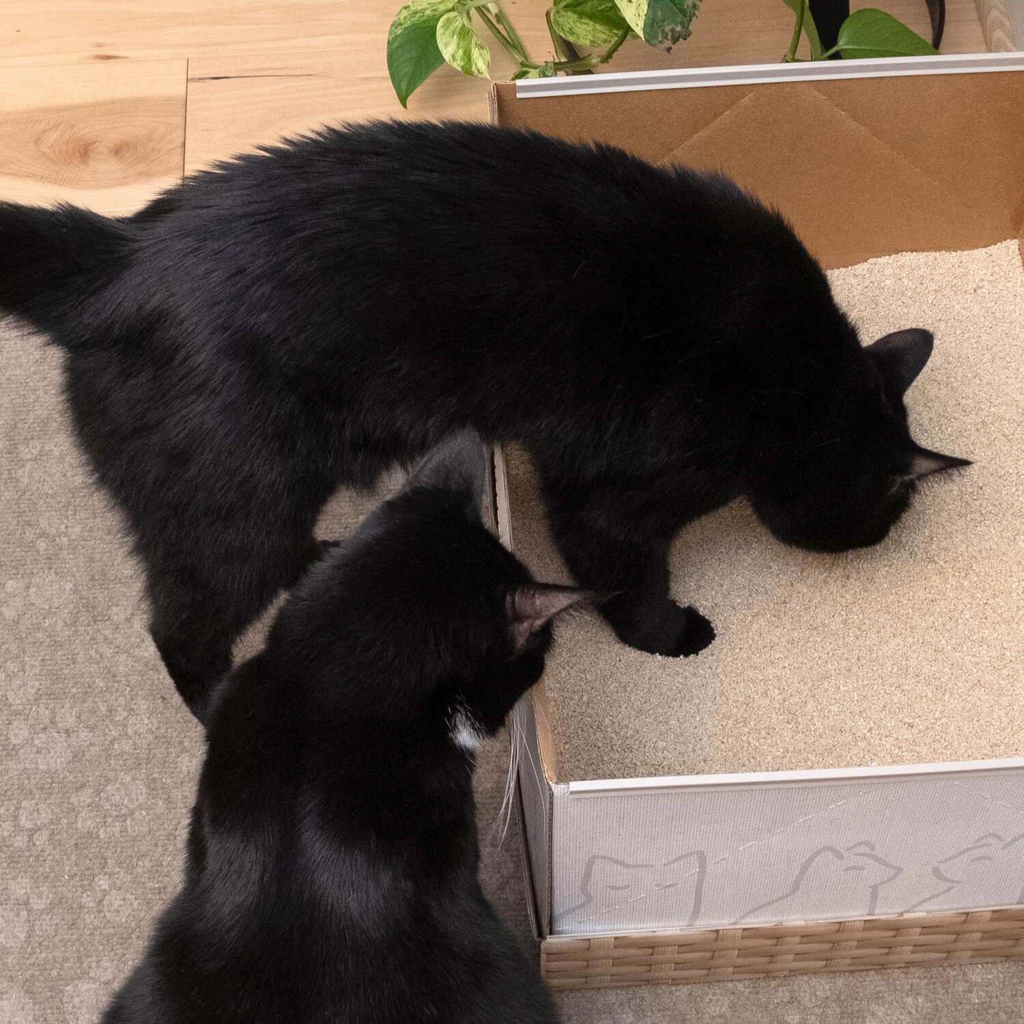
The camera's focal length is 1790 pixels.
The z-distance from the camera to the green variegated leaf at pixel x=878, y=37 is 1.410 m.
